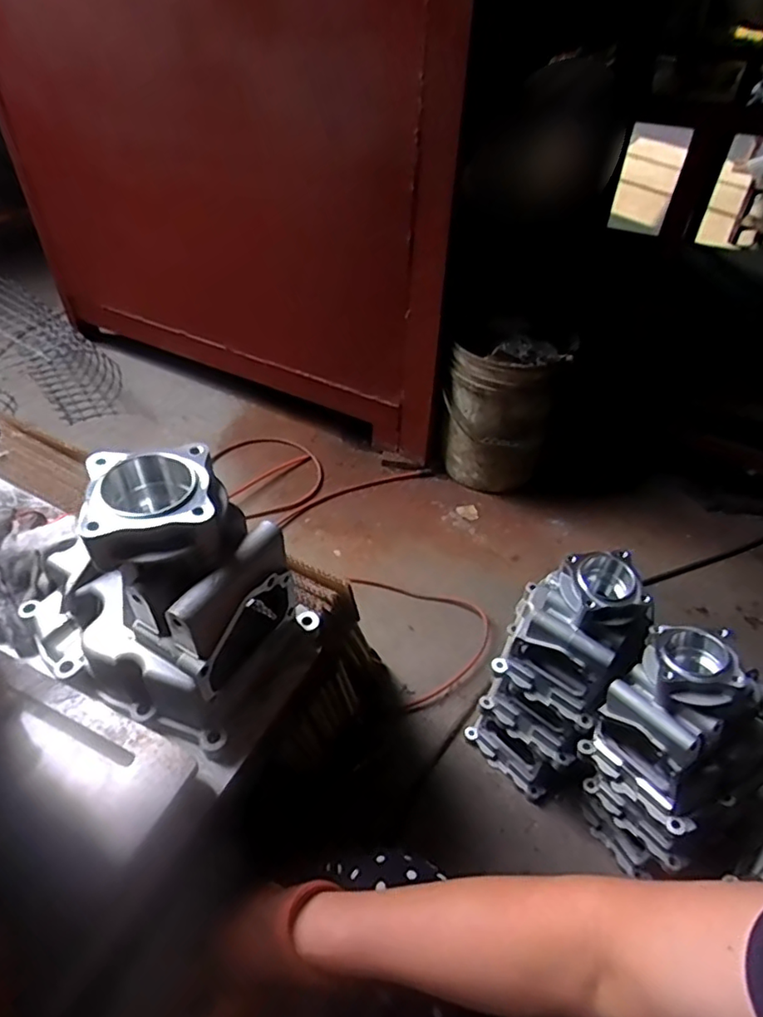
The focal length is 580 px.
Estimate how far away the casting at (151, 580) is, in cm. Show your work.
Endpoints: (80, 507), (316, 633)
True span ≈ 22.1 cm
Span in pixels = √((316 − 80)² + (633 − 507)²) = 268 px
Depth = focal length × true span / span in pixels = 580 × 22.1 / 268 = 47.8 cm
